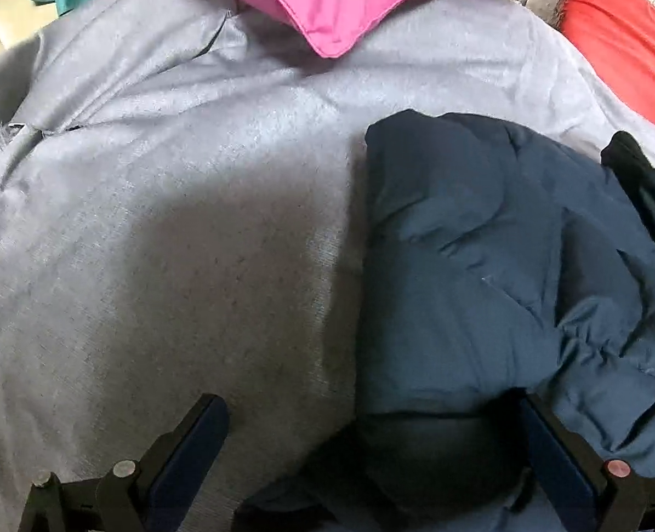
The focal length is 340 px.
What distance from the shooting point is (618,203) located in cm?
15.8

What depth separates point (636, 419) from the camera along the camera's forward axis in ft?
0.243

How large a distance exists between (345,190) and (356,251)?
0.037m

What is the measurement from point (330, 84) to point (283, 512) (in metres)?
0.226

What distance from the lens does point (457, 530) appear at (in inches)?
2.55

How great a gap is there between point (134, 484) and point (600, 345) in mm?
155

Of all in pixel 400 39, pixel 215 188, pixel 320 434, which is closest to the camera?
pixel 320 434

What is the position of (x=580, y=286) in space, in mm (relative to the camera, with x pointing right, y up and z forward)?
(97, -5, 104)

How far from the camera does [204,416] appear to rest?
92 mm

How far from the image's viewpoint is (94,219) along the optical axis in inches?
5.76

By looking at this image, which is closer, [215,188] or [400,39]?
[215,188]

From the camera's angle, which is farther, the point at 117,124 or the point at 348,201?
the point at 117,124

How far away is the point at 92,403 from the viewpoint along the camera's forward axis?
0.107 metres

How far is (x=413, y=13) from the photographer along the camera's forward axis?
0.270 metres

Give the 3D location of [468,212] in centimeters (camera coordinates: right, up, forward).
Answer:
(5.0, 2.0, 11.3)

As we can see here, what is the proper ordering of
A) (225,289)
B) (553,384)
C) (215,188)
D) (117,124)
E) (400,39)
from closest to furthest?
(553,384)
(225,289)
(215,188)
(117,124)
(400,39)

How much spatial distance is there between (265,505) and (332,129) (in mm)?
192

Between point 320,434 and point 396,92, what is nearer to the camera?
point 320,434

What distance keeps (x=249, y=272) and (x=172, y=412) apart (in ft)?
0.215

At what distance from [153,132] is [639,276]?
0.287 m

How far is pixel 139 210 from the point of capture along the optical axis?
0.497 ft

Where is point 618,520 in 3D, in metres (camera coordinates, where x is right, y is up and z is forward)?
(0.056, -0.049, 0.032)

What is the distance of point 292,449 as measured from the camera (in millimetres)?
107
